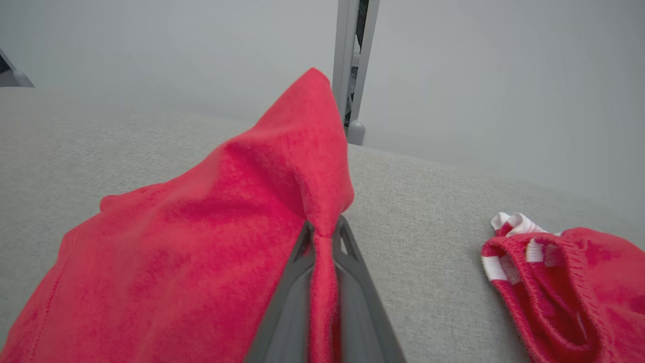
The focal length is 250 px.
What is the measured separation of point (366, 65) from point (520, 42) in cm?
25.8

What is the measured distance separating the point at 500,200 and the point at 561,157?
15.31 inches

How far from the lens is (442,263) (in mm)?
202

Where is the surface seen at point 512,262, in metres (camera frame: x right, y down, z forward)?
(0.150, 0.065, 0.190)

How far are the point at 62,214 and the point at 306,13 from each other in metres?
0.46

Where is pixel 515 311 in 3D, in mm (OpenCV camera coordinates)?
(132, 89, 163)

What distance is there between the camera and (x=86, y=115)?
1.137ft

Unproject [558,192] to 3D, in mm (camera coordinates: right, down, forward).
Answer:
(291, 14, 294)

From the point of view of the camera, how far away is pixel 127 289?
0.13m

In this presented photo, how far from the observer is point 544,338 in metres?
0.15

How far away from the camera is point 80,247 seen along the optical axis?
162 millimetres

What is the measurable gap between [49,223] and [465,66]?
1.974 ft

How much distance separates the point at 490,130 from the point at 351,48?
33.1cm

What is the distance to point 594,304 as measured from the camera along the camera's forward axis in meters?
0.14

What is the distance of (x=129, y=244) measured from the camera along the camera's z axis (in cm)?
14.8

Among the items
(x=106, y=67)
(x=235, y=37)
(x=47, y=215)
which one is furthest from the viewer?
(x=106, y=67)

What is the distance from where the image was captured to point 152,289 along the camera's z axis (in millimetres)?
126

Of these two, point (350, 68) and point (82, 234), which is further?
point (350, 68)

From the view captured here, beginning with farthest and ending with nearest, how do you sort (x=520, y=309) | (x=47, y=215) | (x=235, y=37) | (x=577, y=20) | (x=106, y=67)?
(x=106, y=67), (x=235, y=37), (x=577, y=20), (x=47, y=215), (x=520, y=309)

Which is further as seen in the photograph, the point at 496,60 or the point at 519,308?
the point at 496,60

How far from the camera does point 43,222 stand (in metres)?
0.20

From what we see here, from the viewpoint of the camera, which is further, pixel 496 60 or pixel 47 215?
pixel 496 60

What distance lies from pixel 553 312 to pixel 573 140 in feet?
1.63
